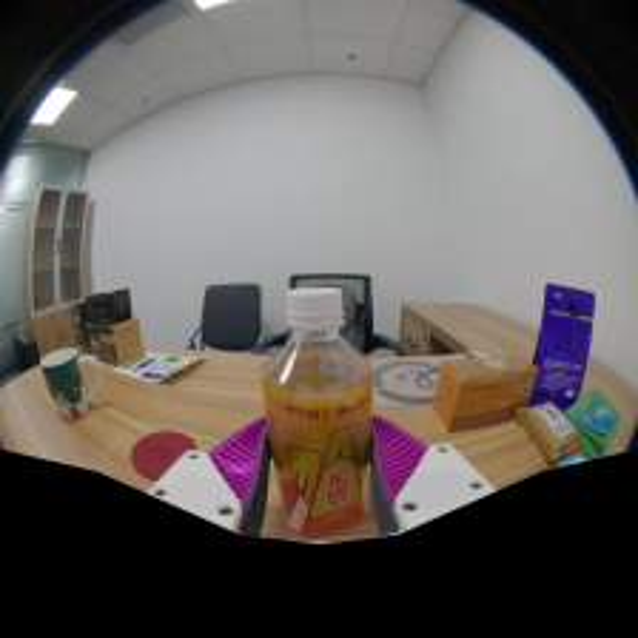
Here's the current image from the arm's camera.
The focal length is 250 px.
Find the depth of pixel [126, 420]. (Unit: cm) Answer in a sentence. Along the camera's viewing axis, pixel [126, 420] is 24.6 centimeters out.
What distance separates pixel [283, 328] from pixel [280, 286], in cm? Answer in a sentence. The Euclidean distance from pixel [283, 328] to pixel [280, 286] measures 28.3 centimeters.
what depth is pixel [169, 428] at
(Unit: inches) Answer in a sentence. In camera coordinates, pixel [169, 428] has a depth of 10.0 inches.
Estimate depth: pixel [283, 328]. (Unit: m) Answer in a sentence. The estimated depth of pixel [283, 328] from the camera is 1.638 meters.
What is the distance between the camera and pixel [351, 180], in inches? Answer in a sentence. Relative to the camera, pixel [351, 180] sits at a depth of 55.9 inches.
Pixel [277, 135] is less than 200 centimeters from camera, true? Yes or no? Yes
